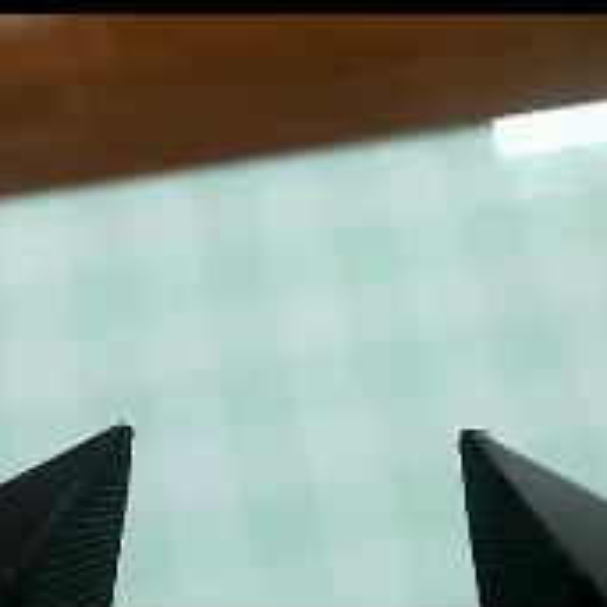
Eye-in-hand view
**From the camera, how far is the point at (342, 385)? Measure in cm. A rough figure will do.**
Around 47 centimetres.

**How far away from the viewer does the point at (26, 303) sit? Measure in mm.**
Around 492 millimetres.

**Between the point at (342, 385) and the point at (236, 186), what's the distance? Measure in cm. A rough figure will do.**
Around 14 centimetres.

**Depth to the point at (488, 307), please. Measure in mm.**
Around 494 millimetres.

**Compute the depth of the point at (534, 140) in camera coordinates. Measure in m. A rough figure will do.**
Around 0.54 metres.

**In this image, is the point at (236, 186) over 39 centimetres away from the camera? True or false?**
True.

